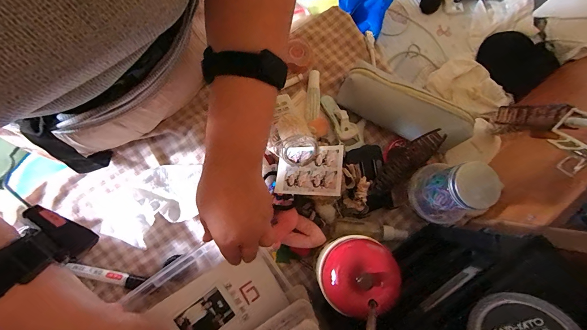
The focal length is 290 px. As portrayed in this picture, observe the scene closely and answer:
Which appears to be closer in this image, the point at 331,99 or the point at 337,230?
the point at 337,230

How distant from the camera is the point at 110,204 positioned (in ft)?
1.387

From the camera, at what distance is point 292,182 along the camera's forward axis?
373 mm

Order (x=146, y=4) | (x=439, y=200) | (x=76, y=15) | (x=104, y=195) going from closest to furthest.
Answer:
(x=76, y=15) → (x=146, y=4) → (x=439, y=200) → (x=104, y=195)

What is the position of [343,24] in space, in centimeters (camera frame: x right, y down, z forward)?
(8.8, -24.8, 51.0)

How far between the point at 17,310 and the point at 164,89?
0.245 meters

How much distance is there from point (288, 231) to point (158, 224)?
19.3cm

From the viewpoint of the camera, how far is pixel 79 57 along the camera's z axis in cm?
18.7

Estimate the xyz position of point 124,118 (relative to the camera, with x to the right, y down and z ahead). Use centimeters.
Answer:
(-19.0, -5.2, 32.5)

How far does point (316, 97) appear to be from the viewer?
471mm

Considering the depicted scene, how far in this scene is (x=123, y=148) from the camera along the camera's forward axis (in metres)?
0.443

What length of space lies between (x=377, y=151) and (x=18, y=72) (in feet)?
1.300

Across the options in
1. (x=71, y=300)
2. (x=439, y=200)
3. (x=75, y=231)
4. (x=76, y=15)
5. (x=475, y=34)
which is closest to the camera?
(x=76, y=15)

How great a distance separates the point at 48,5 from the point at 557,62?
1.134m

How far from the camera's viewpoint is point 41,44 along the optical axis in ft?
0.552

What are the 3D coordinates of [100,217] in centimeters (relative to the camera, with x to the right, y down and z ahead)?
(-27.8, 7.5, 41.7)

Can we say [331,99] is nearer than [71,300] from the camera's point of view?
No

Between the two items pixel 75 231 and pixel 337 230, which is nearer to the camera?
pixel 75 231

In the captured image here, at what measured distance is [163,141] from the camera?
449 mm

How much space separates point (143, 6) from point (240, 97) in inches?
3.65

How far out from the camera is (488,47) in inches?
35.88

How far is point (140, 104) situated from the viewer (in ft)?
1.045

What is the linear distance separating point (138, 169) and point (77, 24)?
0.298 meters
